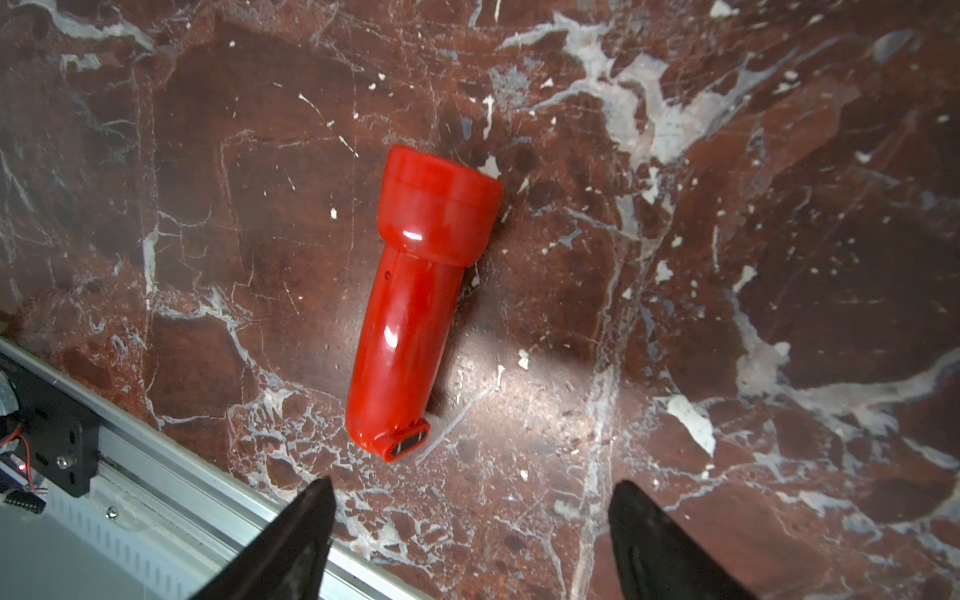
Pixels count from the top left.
to point at the plain red flashlight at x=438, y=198 how must the gripper move in left right and up down
Answer in centimetres. -> Pointing the fingers straight at the plain red flashlight calls for a shift of 1.1cm left and 6.6cm up.
Would the gripper still be short of the plain red flashlight after advancing 10cm in the direction it points? Write 1 for yes and 0 for no. -> 0
